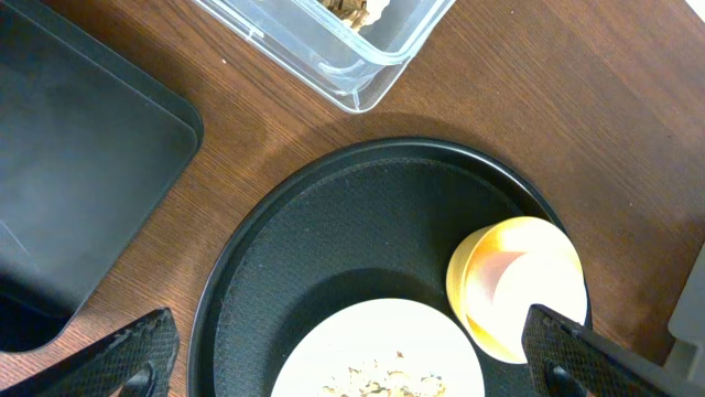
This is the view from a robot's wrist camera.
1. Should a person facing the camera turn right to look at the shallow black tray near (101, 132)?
Yes.
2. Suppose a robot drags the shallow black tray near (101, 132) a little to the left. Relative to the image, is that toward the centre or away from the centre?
Away from the centre.
